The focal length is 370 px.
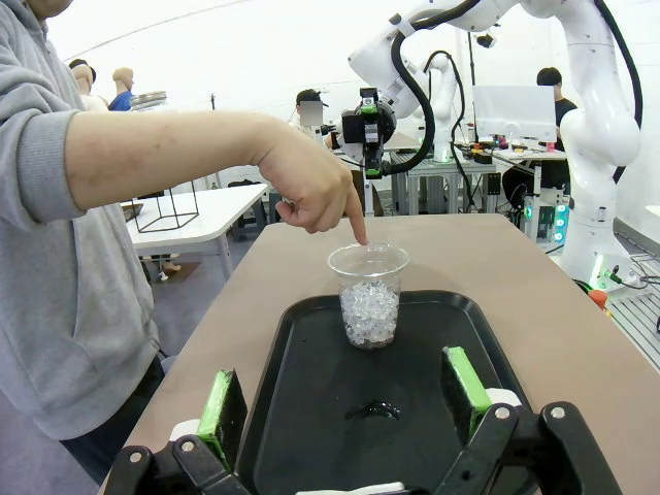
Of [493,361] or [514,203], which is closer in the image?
[493,361]

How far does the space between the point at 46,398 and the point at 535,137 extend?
266.6cm

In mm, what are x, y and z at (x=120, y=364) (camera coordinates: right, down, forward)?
(-280, 147, 428)

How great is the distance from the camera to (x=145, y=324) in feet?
1.68

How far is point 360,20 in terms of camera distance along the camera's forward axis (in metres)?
3.26

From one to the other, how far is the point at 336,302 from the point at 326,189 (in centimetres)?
23.6

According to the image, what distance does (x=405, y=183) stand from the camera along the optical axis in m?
2.42

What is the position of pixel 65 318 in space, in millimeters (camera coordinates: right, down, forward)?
(-305, 74, 350)

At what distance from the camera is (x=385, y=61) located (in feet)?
2.21

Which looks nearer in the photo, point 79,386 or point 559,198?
point 79,386

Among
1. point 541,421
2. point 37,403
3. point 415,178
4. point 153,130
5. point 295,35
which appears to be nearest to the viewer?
point 541,421

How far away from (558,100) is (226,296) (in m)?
2.94

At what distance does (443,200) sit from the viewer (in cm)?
264.0

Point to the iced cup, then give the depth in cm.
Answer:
(369, 299), 39.9 cm

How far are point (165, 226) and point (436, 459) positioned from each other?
0.93m

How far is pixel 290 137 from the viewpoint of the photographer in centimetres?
32.5

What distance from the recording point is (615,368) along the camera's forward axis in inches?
12.92

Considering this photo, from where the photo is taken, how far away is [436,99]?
7.100 ft
